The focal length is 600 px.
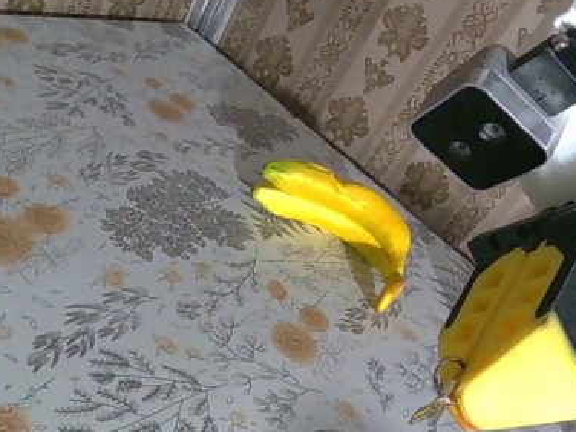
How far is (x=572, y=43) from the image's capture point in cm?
19.4

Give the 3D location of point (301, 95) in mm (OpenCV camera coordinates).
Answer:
(19, -169, 867)

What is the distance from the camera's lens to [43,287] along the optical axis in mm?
382

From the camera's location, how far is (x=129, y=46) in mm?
721

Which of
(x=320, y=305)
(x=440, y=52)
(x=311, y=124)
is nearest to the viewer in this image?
(x=320, y=305)

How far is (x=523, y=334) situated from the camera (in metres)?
0.169

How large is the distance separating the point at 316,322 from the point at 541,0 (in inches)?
18.18

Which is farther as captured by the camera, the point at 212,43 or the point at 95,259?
the point at 212,43

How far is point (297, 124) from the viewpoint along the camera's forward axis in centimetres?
79.1

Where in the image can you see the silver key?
(441, 396)

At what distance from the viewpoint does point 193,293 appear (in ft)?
1.464

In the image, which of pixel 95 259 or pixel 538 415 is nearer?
pixel 538 415

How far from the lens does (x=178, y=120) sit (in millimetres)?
640

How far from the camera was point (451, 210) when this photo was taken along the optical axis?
787 mm

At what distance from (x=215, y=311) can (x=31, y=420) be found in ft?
0.525

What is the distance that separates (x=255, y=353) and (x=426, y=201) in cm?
44.6

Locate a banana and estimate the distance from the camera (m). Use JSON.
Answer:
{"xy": [340, 212], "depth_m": 0.581}

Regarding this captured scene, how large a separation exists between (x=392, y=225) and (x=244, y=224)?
14.1 centimetres

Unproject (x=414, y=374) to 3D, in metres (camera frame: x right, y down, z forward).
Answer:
(0.108, 0.136, 0.499)
